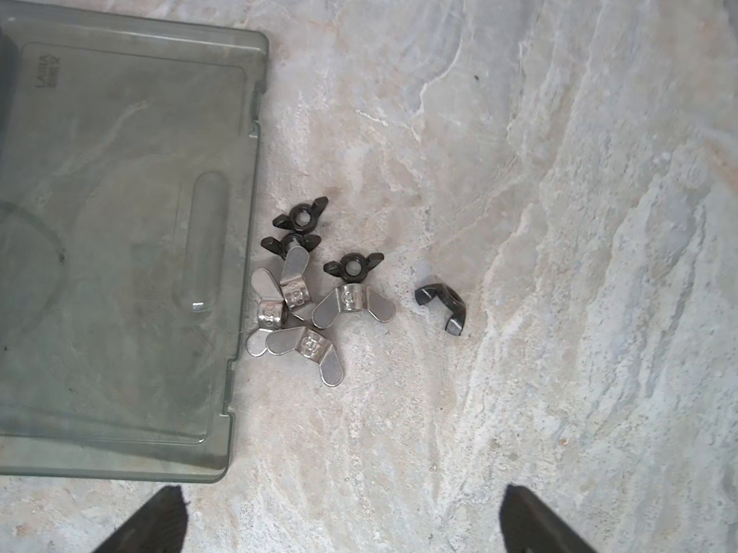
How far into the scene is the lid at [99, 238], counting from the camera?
Approximately 9.8 in.
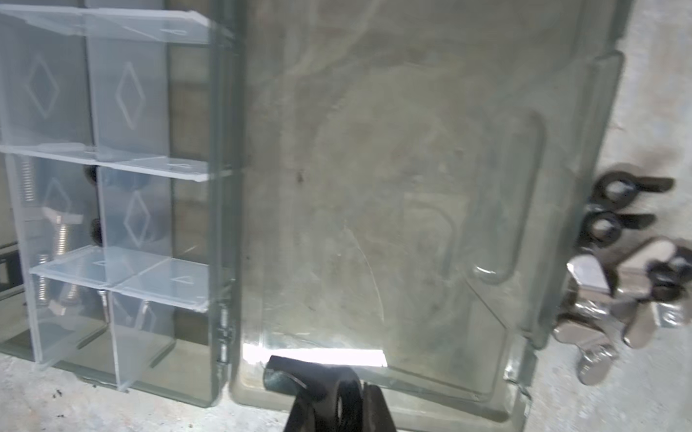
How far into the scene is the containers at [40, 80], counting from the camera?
Approximately 8.2 in.
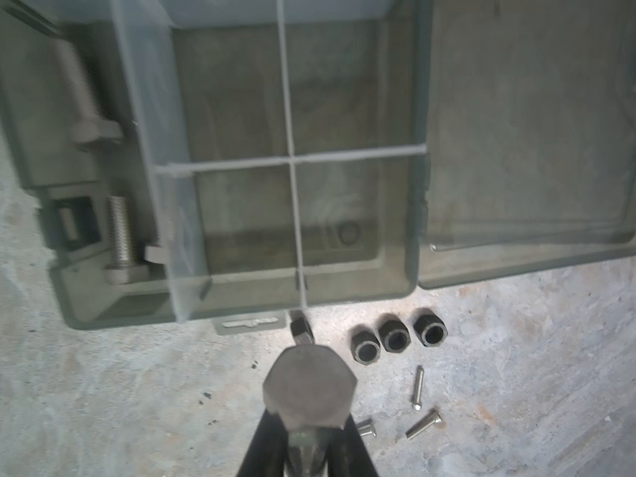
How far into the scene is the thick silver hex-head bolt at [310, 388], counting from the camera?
Approximately 2.8 in.
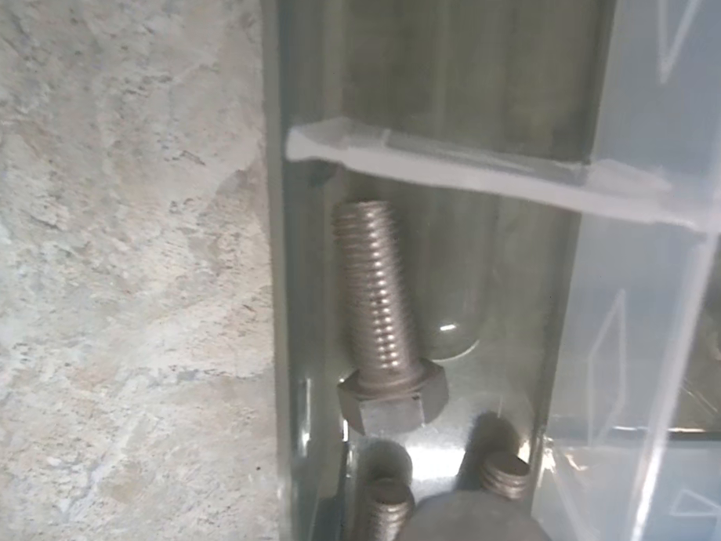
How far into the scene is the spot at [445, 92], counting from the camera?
Approximately 4.9 in.
